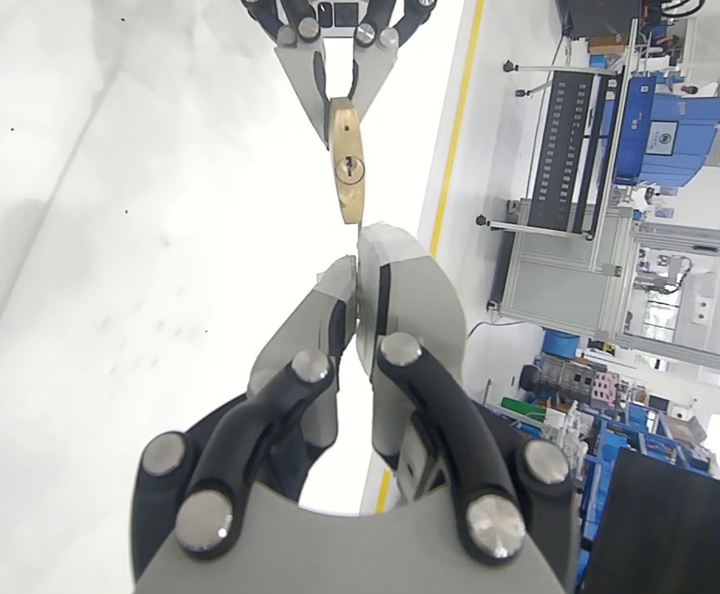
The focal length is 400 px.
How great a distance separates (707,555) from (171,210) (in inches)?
95.45

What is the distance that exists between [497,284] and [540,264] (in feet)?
1.46

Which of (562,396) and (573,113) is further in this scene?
(562,396)

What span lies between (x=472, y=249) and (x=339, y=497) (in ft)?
7.62

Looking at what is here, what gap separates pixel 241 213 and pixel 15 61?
17.4cm

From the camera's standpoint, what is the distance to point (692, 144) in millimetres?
4895

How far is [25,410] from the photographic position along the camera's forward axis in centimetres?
22.5

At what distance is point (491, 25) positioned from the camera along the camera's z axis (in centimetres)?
220.7

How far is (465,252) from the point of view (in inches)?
101.81

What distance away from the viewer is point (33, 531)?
24.6 centimetres

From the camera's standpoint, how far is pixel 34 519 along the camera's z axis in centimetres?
24.4

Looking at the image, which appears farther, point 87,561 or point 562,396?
point 562,396

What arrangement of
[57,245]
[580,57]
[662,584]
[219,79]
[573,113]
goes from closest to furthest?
[57,245], [219,79], [662,584], [573,113], [580,57]

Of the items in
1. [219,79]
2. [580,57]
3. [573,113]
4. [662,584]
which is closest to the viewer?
[219,79]

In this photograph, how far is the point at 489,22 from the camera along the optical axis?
2.18 m

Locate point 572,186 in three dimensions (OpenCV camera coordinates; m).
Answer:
(1.298, -0.675, 2.414)

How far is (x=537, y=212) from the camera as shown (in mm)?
2511

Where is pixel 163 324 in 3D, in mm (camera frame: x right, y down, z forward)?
(-146, 21, 285)

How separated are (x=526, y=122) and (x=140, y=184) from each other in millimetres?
3513

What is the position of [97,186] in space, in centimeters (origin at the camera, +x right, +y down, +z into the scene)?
(-16.4, -6.8, 22.4)

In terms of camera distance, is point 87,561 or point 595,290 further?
point 595,290

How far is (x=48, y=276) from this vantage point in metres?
0.22

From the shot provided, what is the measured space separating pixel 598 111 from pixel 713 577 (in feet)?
7.78
